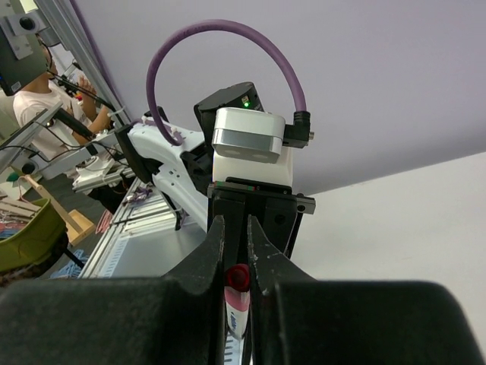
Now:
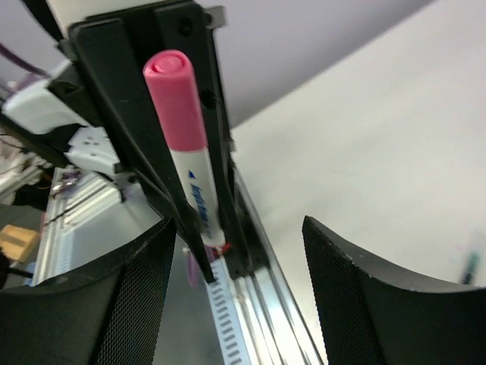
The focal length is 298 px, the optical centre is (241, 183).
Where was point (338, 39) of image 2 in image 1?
[411, 151]
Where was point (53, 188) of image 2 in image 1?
[126, 197]
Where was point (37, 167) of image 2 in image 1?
[119, 174]
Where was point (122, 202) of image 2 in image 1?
[176, 230]
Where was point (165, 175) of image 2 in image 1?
moved
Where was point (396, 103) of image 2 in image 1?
[450, 229]
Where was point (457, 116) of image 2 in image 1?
out of view
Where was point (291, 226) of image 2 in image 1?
hidden
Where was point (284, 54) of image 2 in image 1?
[356, 150]
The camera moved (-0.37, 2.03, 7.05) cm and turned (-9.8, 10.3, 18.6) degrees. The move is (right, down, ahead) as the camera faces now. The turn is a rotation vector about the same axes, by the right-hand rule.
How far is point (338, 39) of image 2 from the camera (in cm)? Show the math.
In image 1: (411, 151)
Lens distortion: small
Corrected for the turn = (411, 151) rotated by (9.8, -10.3, -18.6) degrees = (327, 60)
Disparity in y = 60 - 39 = 21 px
Pixels from centre = 60 - 183 = -123 px
Depth = (focal length * move down - pixels from centre * move ahead) / disparity = (298 * 2.03 - (-123) * 7.05) / 21 = (604.94 - (-867.15)) / 21 = 1472.09 / 21 = 70.1 cm
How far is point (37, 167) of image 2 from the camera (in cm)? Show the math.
In image 1: (119, 174)
Lens distortion: small
Corrected for the turn = (119, 174) rotated by (9.8, -10.3, -18.6) degrees = (45, 173)
Disparity in x = 45 - 37 = 8 px, too small to triangulate
Depth ~ 108.2 cm
